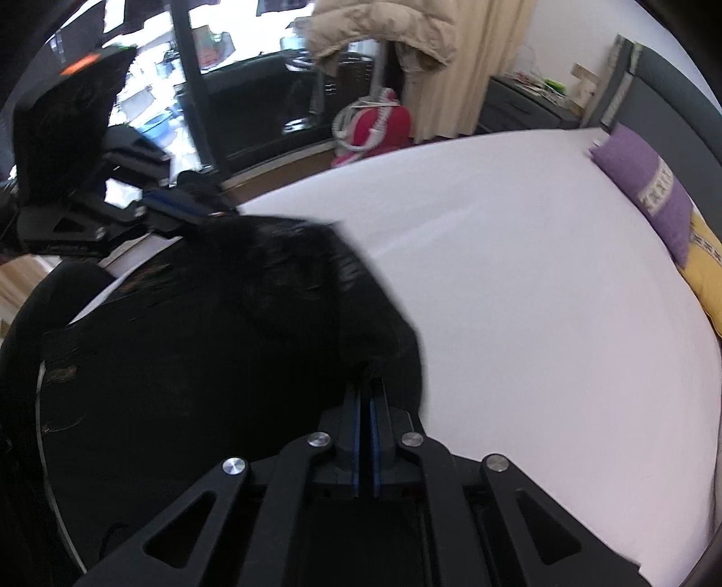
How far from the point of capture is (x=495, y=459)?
0.065 m

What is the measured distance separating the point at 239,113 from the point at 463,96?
1.089 metres

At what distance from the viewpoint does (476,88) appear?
1.009 m

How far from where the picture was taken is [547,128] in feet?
3.065

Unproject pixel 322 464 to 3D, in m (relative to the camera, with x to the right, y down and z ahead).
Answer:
(-0.011, 0.045, 0.073)

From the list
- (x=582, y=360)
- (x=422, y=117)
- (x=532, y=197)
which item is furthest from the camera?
(x=422, y=117)

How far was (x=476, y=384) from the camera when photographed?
192 mm

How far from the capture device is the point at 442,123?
3.911ft

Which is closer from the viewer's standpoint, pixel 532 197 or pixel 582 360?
pixel 582 360

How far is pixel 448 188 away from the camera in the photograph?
0.289 m

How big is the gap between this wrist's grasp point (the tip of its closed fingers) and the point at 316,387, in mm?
55

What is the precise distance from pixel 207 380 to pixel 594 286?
1.343ft

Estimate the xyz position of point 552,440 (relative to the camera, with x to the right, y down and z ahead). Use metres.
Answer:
(0.160, 0.106, 0.171)

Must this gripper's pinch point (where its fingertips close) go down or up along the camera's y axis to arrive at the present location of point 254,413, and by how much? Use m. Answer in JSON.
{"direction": "down", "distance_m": 0.030}

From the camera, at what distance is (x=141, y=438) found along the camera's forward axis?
0.487ft

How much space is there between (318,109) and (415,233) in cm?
127.3

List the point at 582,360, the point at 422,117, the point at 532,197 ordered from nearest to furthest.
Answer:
the point at 582,360, the point at 532,197, the point at 422,117

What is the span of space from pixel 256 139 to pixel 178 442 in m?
1.333

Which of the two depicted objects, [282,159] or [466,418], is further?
[282,159]

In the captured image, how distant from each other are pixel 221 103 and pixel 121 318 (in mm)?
1080

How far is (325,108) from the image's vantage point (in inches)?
43.34

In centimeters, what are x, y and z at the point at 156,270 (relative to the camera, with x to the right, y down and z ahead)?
(-18.9, -3.9, 20.6)

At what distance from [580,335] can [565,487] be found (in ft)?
0.491

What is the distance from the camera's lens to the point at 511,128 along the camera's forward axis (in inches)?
44.08

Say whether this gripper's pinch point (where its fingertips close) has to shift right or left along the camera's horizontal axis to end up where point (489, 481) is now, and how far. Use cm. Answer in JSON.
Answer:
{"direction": "right", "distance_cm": 3.3}

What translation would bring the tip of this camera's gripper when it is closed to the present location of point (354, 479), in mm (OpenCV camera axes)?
(-3, 10, -61)

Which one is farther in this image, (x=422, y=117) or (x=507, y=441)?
(x=422, y=117)
